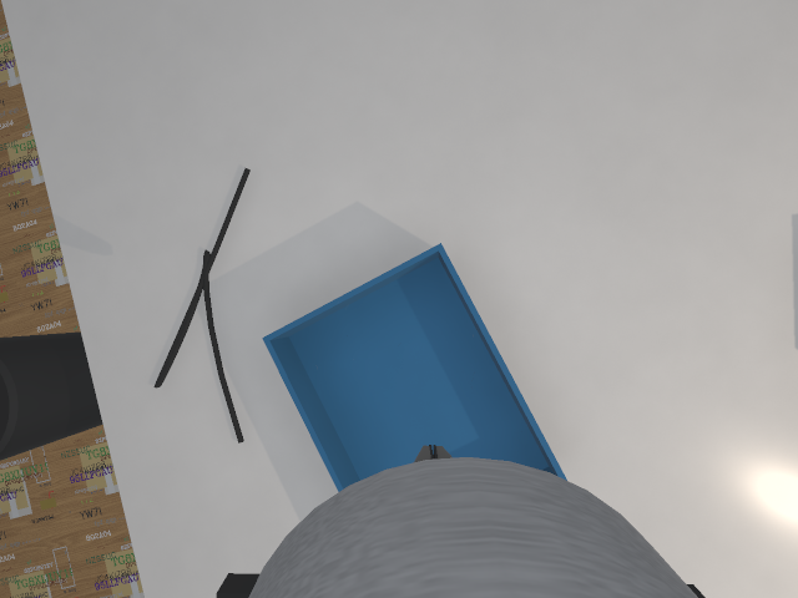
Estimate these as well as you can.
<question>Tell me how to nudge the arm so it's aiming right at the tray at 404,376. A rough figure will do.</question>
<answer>left by 12 millimetres and up by 2 millimetres</answer>
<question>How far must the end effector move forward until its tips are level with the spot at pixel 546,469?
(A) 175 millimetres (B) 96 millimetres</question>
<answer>B</answer>
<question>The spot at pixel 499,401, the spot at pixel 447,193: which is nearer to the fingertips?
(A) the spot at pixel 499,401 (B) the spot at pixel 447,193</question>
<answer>A</answer>
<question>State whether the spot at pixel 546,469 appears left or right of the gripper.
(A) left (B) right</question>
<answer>B</answer>
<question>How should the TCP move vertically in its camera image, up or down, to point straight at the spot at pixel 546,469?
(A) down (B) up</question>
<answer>A</answer>
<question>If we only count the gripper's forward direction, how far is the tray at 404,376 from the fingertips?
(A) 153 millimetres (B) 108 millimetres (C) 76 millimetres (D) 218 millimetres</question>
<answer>B</answer>
